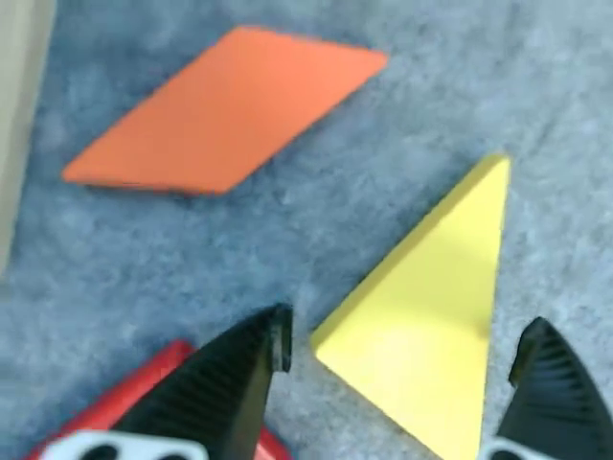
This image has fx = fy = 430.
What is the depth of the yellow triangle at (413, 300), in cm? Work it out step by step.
Actual size ≈ 3.9 cm
Opposite edges: (350, 293), (493, 309)
Size in the image = √((493 - 350)² + (309 - 293)²) = 144 px
Depth = focal length · actual size / size in the image = 430 · 3.9 / 144 = 11.6 cm
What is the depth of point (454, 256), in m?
0.112
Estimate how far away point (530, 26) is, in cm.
11.0
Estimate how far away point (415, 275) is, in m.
0.111
